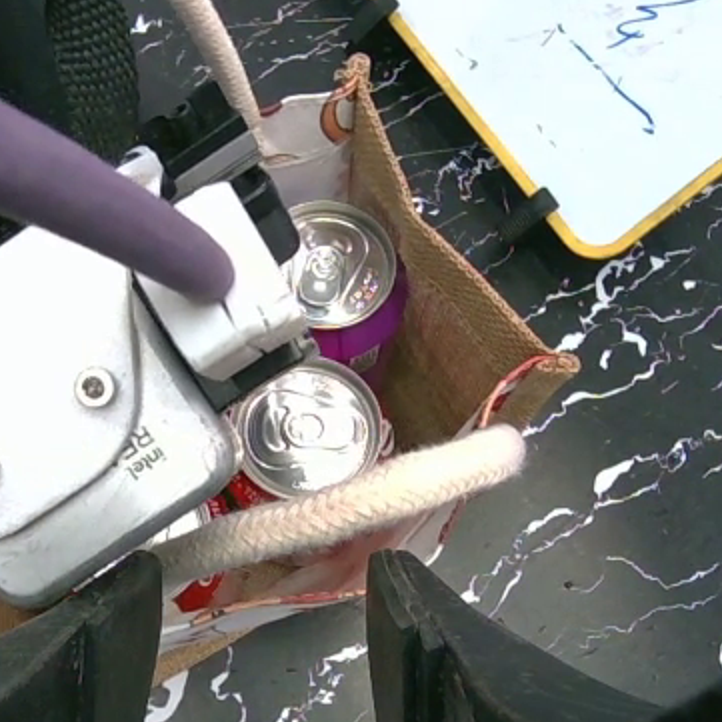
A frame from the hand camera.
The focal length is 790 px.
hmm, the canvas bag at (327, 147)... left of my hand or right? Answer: right
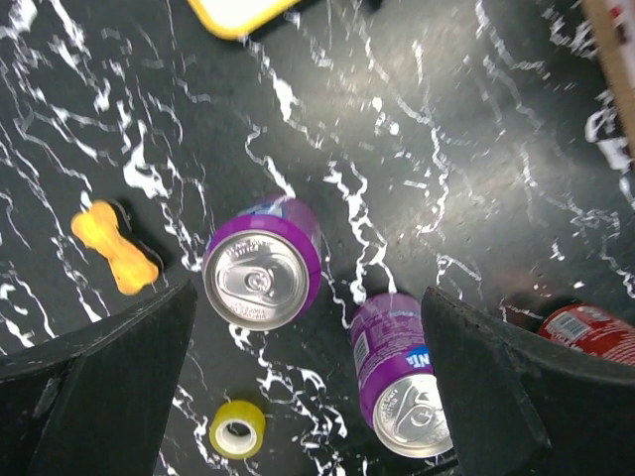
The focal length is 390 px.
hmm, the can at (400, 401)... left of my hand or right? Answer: right
